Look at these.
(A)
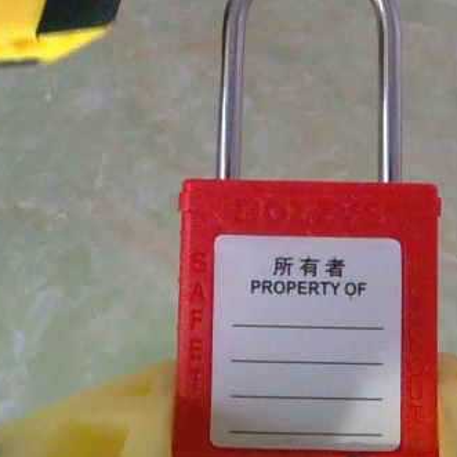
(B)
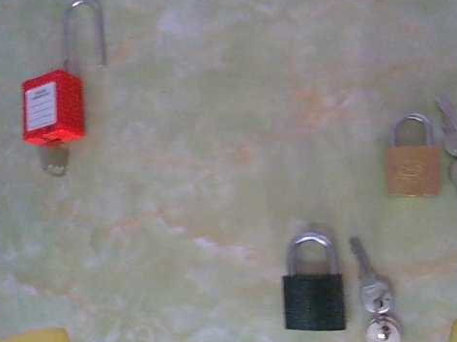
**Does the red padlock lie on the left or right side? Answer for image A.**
right

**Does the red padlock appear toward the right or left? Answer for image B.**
left

